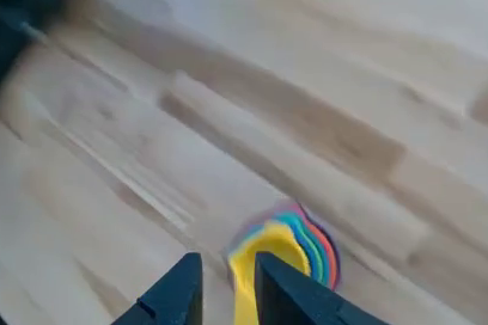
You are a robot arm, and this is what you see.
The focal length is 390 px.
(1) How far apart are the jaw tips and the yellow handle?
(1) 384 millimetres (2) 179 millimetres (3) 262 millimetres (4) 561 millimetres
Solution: 2
